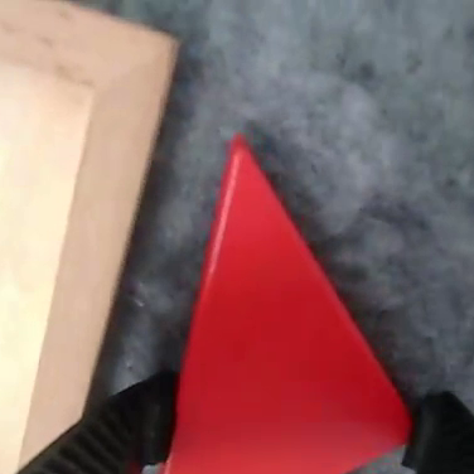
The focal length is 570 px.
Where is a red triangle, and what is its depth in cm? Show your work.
Location: (289, 402)
Opposite edges: (187, 356), (402, 402)
Apparent span = √((402 - 187)² + (402 - 356)²) = 220 px
Actual span ≈ 4.2 cm
Depth = focal length · actual span / apparent span = 570 · 4.2 / 220 = 10.9 cm
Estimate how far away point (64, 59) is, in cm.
8.3
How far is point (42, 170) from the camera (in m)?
0.098
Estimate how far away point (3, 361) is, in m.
0.115
